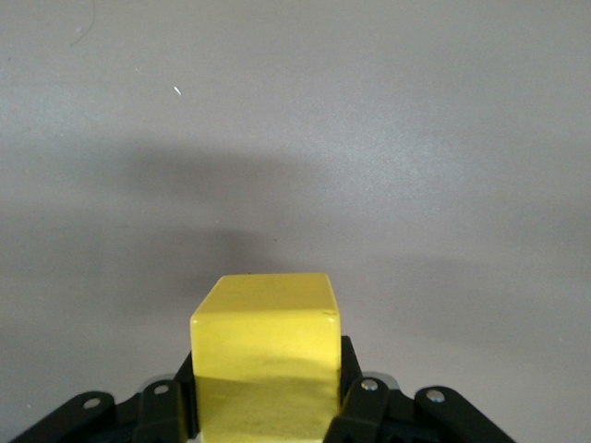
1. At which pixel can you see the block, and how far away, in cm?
(x=265, y=342), 11.8 cm
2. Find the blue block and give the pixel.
Not in this picture
